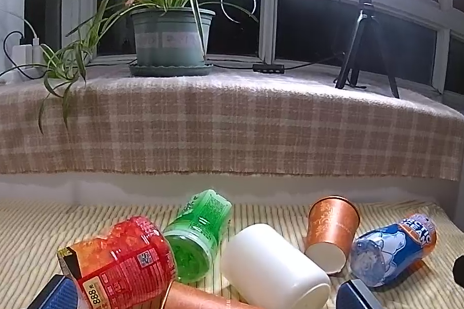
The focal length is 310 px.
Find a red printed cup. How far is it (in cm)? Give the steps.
Pixel: (120, 269)
Endpoints: (104, 235), (137, 305)
Span in pixels = √((137 - 104)² + (305 - 235)²) = 77 px
True span ≈ 7.1 cm
Distance from the camera = focal length × true span / span in pixels = 310 × 7.1 / 77 = 28.6 cm
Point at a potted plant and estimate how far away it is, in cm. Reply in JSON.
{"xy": [170, 34], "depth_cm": 46.4}
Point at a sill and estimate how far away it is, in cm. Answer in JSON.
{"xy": [203, 135], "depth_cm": 44.2}
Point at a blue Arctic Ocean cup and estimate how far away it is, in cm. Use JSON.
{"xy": [391, 249], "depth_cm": 30.3}
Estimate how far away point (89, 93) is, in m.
0.41
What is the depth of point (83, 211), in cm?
47.2
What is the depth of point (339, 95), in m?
0.42
